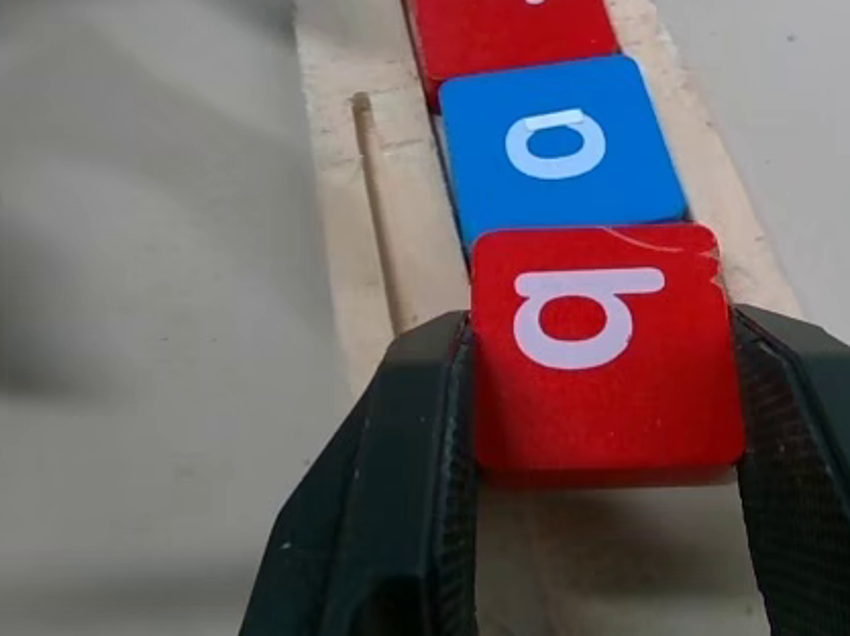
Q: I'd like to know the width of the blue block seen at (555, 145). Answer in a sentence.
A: The span of the blue block seen at (555, 145) from edge to edge is 2.9 cm.
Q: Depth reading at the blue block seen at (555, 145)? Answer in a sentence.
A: The distance between the lens and the blue block seen at (555, 145) is 11.0 cm.
